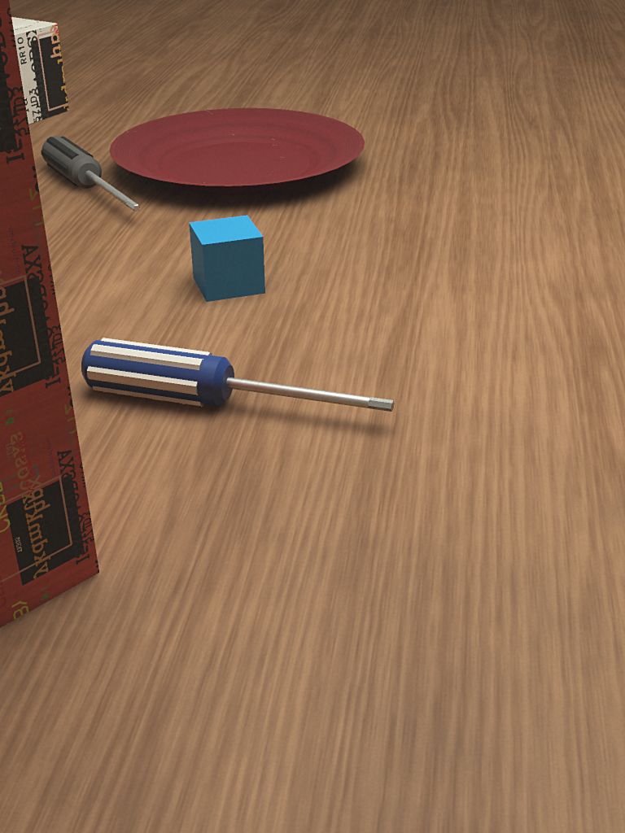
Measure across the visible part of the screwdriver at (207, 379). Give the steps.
True size ≈ 13.7 cm
Opposite edges: (81, 361), (393, 406)
Size in the image = √((393 - 81)² + (406 - 361)²) = 315 px
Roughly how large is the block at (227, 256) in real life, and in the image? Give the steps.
True size ≈ 4.3 cm
Opposite edges: (223, 218), (233, 297)
Size in the image = √((233 - 223)² + (297 - 218)²) = 80 px
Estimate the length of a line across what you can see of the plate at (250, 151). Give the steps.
True size ≈ 16.9 cm
Opposite edges: (110, 151), (360, 151)
Size in the image = 360 - 110 = 250 px
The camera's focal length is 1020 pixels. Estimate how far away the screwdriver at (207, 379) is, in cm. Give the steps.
Depth = focal length × true size / size in the image = 1020 × 13.7 / 315 = 44.4 cm
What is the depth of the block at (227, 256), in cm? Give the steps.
Depth = focal length × true size / size in the image = 1020 × 4.3 / 80 = 54.8 cm
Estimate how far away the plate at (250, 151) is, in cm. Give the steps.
Depth = focal length × true size / size in the image = 1020 × 16.9 / 250 = 69.0 cm
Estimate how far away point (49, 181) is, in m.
0.692
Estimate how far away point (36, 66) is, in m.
0.794
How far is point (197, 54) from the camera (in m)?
1.003
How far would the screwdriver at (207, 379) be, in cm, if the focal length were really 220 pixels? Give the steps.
Depth = focal length × true size / size in the image = 220 × 13.7 / 315 = 9.6 cm
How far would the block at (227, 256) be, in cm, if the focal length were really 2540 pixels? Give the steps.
Depth = focal length × true size / size in the image = 2540 × 4.3 / 80 = 136.5 cm
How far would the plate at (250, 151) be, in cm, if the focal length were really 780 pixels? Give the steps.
Depth = focal length × true size / size in the image = 780 × 16.9 / 250 = 52.7 cm
